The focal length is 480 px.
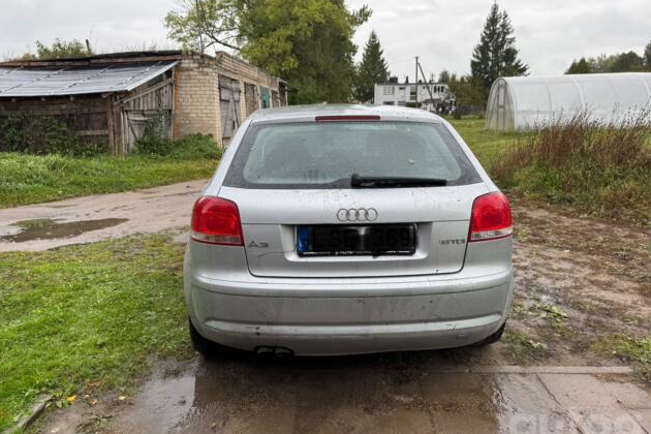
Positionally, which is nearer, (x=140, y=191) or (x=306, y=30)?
(x=140, y=191)

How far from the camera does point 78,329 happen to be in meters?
3.36

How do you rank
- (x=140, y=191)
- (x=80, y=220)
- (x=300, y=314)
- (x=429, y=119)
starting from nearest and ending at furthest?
(x=300, y=314), (x=429, y=119), (x=80, y=220), (x=140, y=191)

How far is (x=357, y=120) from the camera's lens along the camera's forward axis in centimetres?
290

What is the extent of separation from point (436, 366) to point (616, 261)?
10.3ft

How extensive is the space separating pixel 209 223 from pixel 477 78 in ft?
240

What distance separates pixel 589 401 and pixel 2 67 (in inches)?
841

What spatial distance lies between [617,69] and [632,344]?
92747mm

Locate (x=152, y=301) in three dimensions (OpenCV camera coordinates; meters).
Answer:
(-1.41, 0.69, 3.92)

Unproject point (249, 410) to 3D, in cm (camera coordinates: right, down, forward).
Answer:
(-40, 103, 255)

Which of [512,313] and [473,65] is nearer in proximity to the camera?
[512,313]

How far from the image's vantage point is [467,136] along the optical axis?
22.3m

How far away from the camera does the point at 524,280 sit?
14.8 feet

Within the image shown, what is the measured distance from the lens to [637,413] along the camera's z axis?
2.49 meters

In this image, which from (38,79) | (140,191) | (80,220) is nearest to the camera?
(80,220)

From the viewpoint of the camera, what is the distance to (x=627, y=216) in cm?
674

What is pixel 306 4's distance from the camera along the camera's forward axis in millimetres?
35790

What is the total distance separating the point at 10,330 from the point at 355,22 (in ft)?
137

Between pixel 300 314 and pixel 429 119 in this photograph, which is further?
pixel 429 119

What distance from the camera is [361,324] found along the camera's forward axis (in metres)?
2.34

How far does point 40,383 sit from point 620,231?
6.50 meters

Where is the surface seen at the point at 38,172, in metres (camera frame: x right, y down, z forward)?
(-6.27, -0.98, 10.57)

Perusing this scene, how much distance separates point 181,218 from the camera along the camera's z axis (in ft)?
25.0
